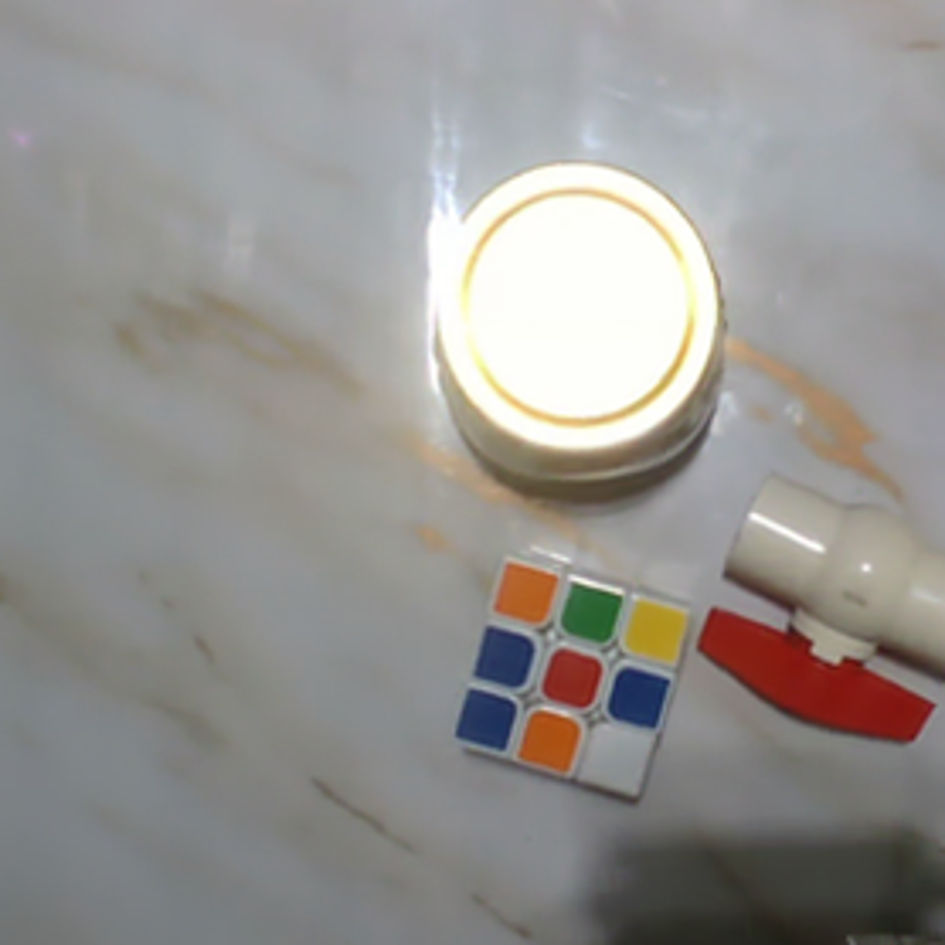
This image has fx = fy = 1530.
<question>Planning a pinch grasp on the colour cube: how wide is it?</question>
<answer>54 mm</answer>
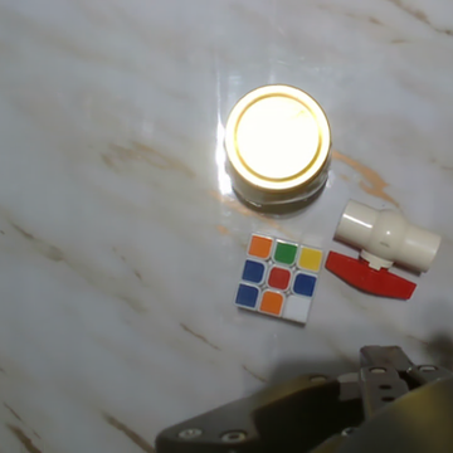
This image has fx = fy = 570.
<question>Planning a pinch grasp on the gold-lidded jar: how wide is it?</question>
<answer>69 mm</answer>
